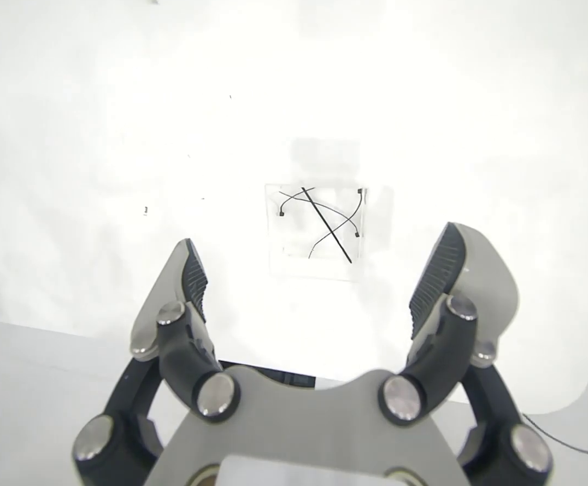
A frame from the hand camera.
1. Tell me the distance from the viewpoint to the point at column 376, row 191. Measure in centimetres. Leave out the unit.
23.5
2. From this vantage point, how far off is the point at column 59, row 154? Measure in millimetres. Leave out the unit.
298
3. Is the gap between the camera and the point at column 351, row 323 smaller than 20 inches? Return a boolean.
True
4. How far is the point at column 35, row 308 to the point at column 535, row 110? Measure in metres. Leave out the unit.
0.658
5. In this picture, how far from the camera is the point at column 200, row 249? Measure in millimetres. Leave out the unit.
308
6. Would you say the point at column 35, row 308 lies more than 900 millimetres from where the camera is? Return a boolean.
False
